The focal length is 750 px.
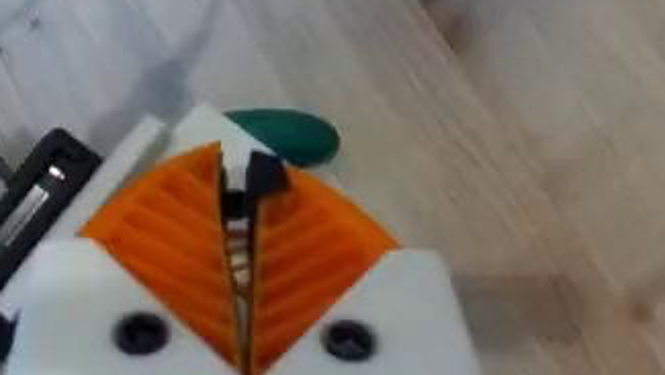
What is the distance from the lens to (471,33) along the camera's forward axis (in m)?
0.43

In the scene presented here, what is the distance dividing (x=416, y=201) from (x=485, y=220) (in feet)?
0.12

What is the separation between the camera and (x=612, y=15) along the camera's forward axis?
1.407 feet

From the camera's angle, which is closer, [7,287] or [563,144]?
[7,287]

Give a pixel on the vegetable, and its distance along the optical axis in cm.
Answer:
(287, 138), 39.0 cm

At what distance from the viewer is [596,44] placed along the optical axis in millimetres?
427

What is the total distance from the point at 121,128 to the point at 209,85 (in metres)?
0.06

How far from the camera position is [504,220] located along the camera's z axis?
0.42 m

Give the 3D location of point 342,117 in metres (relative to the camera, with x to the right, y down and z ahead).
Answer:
(0.005, -0.039, 0.421)

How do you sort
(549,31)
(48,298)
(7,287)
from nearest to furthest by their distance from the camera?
(48,298)
(7,287)
(549,31)

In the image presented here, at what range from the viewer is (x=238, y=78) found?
0.42 metres

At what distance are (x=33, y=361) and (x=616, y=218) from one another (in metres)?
0.35

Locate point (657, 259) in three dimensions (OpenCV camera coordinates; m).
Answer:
(0.165, 0.036, 0.415)

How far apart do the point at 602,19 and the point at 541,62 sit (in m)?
0.04

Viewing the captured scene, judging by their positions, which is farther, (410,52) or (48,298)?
(410,52)

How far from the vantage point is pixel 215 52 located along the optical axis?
42.5 centimetres

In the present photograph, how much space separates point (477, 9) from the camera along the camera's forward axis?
428 millimetres

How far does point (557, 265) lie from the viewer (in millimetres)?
414
